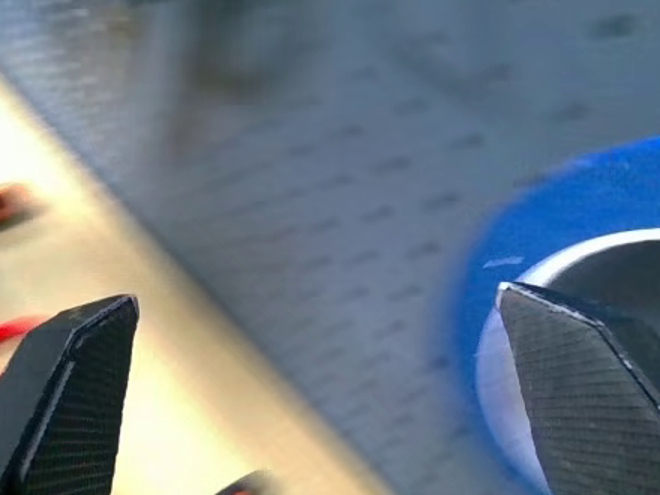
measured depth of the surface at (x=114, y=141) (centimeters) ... 42
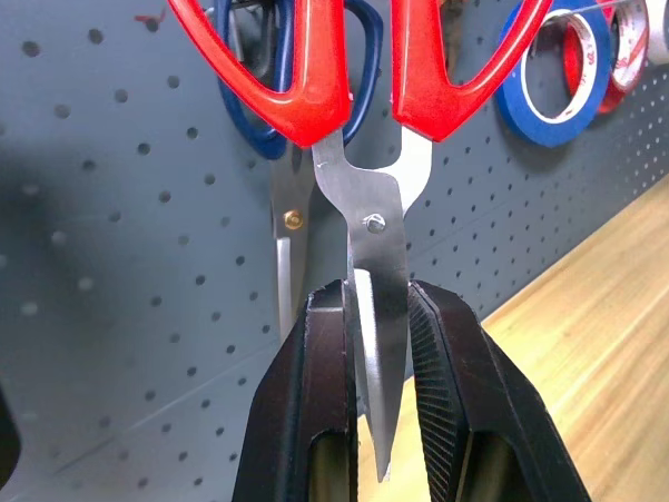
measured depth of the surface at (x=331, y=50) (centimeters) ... 9
